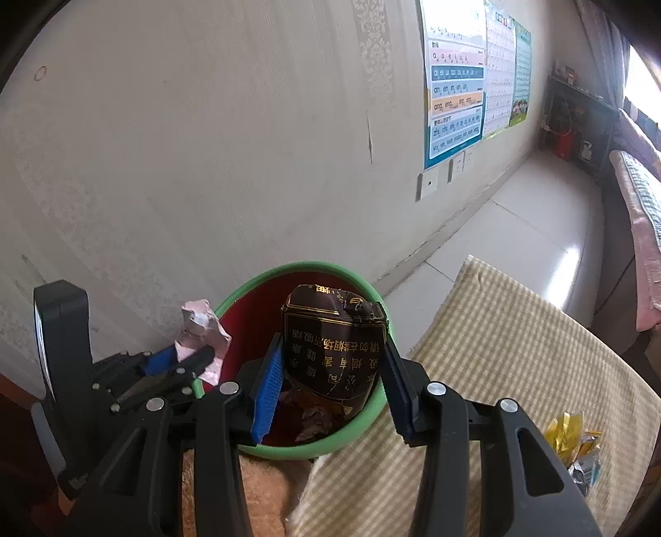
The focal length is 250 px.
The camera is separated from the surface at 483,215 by 101 centimeters.
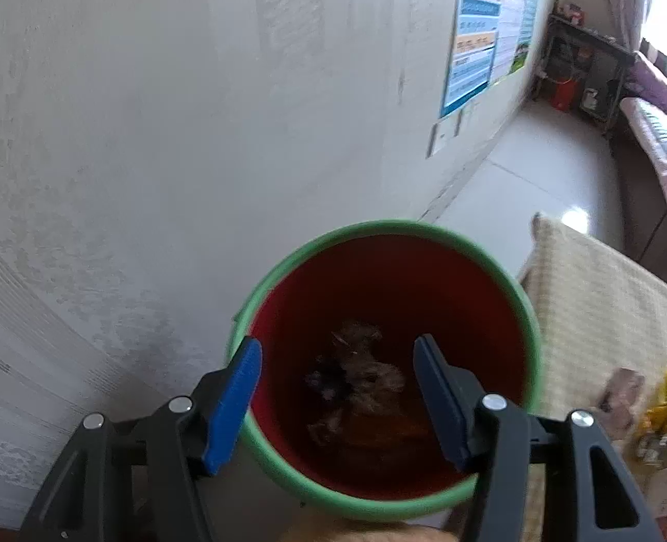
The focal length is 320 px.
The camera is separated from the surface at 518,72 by 109 centimeters.
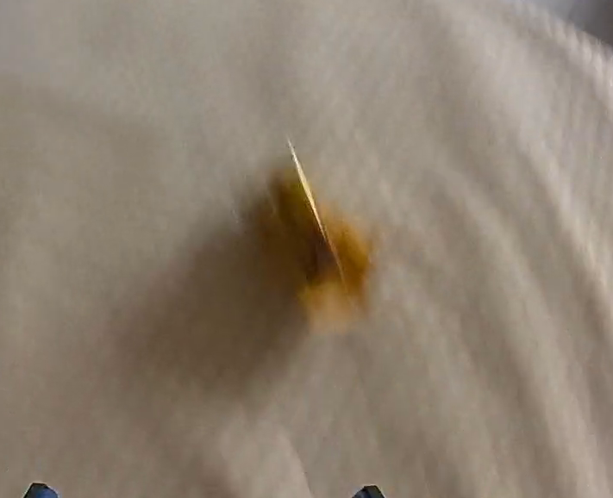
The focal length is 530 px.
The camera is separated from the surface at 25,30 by 30 centimeters.
